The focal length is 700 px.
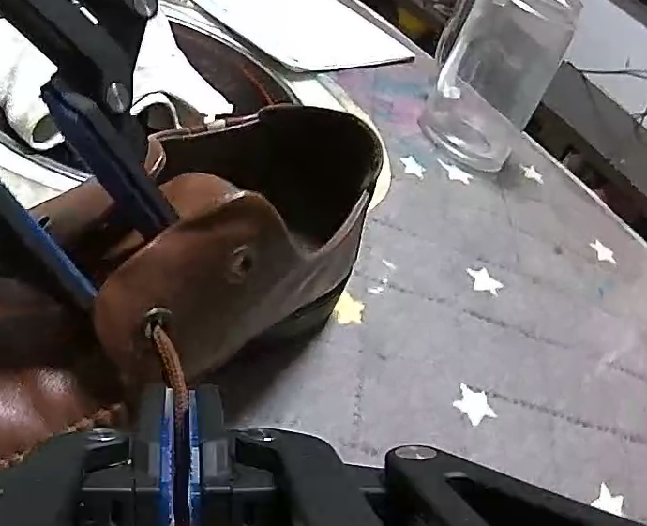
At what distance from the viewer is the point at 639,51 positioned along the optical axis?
224.1 cm

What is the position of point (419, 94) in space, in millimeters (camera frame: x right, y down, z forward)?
(87, -146, 598)

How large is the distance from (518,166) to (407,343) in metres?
0.278

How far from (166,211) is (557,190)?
447 millimetres

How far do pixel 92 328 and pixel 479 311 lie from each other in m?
0.257

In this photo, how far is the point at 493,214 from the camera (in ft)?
1.612

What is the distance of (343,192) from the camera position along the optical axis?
29.5cm

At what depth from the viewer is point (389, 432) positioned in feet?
0.994

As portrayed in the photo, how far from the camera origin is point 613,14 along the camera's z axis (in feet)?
7.478

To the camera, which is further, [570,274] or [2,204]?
[570,274]

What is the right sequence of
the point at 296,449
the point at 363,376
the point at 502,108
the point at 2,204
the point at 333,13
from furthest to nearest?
the point at 333,13, the point at 502,108, the point at 363,376, the point at 2,204, the point at 296,449

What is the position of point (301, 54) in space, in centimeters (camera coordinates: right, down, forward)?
(-1.5, -17.0, 55.7)

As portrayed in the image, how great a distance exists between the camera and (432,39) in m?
2.428

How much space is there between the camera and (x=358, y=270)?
37.8cm

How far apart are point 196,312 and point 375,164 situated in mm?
116

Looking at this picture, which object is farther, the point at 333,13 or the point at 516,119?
the point at 333,13

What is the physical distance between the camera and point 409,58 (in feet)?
2.134

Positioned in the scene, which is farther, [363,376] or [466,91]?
[466,91]

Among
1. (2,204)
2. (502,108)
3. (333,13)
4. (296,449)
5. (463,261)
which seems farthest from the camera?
(333,13)

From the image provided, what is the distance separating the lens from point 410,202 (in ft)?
1.496

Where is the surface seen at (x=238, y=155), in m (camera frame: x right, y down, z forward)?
(-0.037, -0.047, 0.302)

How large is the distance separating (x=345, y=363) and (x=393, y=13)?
7.722ft

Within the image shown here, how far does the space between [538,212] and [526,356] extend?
17.5 centimetres
